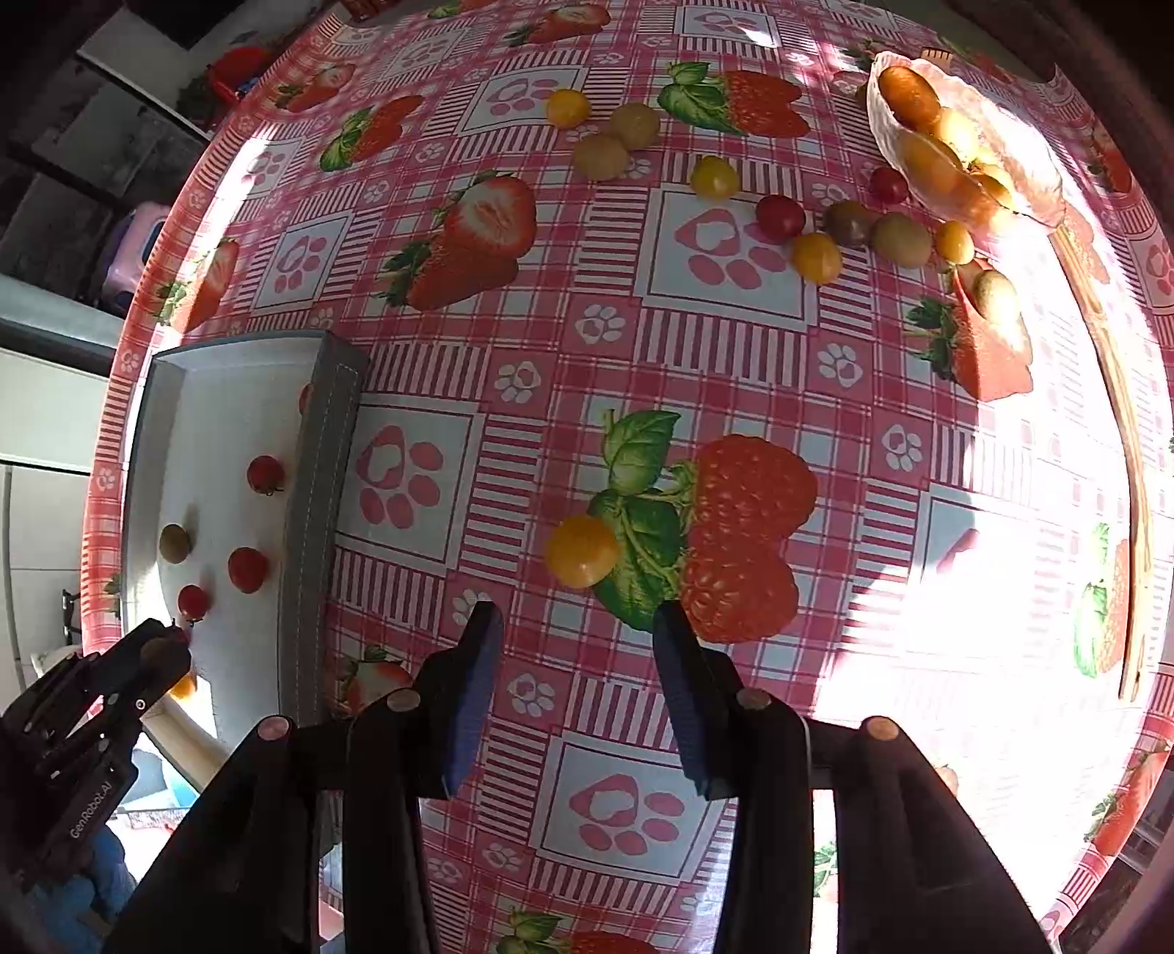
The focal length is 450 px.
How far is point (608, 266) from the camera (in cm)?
17.2
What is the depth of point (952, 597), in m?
0.131
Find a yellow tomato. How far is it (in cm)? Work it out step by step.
Location: (581, 550)
Opposite edges: (552, 575), (612, 526)
Apparent size = √((612 − 552)² + (575 − 526)²) = 77 px
True size ≈ 2.7 cm
Depth = focal length × true size ÷ apparent size = 450 × 2.7 ÷ 77 = 15.8 cm
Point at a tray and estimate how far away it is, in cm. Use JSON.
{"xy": [220, 410], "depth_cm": 21.6}
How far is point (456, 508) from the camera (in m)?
0.178
